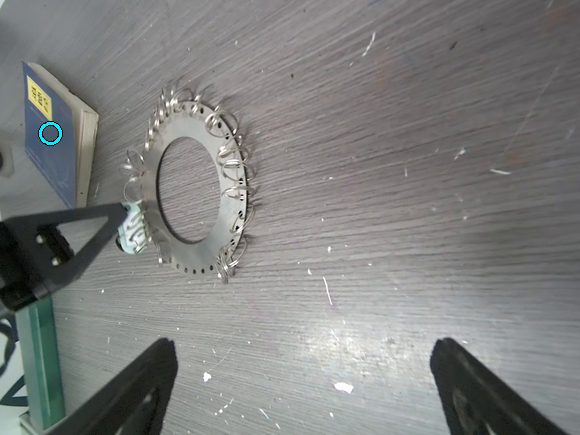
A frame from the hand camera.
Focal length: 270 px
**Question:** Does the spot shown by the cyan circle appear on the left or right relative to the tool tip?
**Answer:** left

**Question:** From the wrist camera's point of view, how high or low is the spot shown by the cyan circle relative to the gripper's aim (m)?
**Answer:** 0.002 m up

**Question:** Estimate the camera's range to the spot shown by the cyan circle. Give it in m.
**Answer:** approximately 0.345 m

